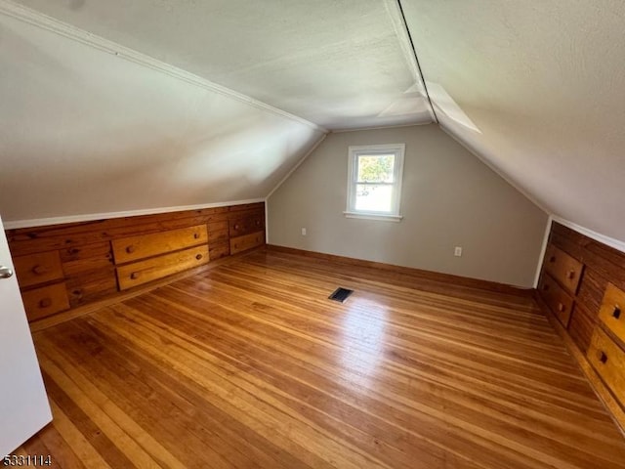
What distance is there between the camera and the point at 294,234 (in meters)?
4.29

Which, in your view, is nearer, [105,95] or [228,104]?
[105,95]

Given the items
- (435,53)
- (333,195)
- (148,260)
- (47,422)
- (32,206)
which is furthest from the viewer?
(333,195)

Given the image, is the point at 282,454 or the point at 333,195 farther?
the point at 333,195

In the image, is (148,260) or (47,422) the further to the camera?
(148,260)

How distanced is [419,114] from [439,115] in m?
0.30

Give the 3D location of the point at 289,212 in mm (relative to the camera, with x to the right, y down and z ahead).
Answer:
(-378, -362, 4242)

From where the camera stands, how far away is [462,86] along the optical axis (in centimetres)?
124

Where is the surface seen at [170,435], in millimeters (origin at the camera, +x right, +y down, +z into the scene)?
(-718, 1014, 1301)

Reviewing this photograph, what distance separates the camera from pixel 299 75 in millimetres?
1662

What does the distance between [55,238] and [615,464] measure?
3.86 m

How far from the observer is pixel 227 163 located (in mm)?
2779

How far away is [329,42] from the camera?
1.27 meters

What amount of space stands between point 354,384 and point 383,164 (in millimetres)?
2661

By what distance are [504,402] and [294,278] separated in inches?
89.5

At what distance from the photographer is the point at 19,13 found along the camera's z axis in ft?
3.19

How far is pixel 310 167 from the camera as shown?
388 cm

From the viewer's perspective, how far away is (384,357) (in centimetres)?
188

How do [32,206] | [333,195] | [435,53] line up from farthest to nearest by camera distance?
1. [333,195]
2. [32,206]
3. [435,53]

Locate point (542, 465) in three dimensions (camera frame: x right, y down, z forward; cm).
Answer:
(105, 106, 118)

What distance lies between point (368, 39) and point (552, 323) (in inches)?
107

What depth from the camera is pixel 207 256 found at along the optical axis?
3.61 meters

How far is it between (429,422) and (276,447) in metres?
0.81
